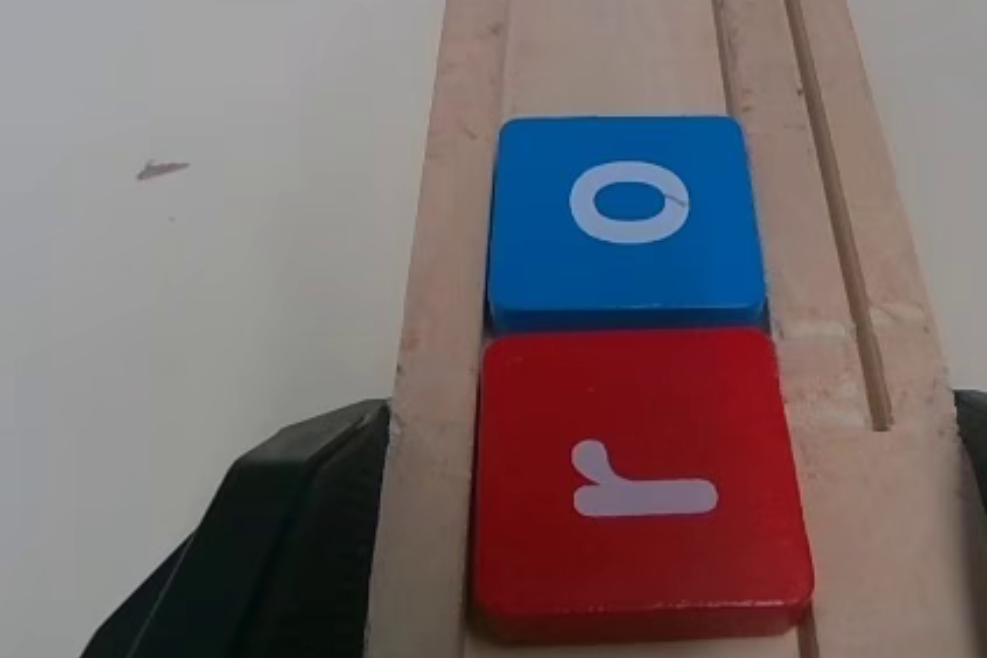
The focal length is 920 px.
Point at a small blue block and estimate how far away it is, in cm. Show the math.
Pixel: (626, 222)
Opposite edges: (493, 226), (754, 217)
Size in the image = sqrt((754 - 493)**2 + (226 - 217)**2) = 261 px
True size ~ 3.1 cm
Distance = focal length * true size / size in the image = 920 * 3.1 / 261 = 10.9 cm
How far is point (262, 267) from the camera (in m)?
0.122
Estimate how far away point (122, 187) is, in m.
0.128
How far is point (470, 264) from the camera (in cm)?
11.2
